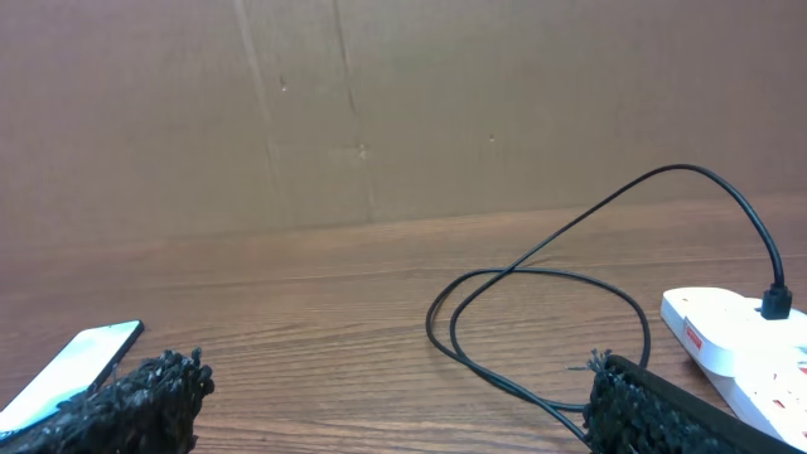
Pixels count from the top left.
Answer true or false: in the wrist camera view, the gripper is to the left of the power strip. true
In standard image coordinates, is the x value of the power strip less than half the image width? no
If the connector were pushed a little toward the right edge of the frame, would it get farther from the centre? yes
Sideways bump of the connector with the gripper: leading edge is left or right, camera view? right
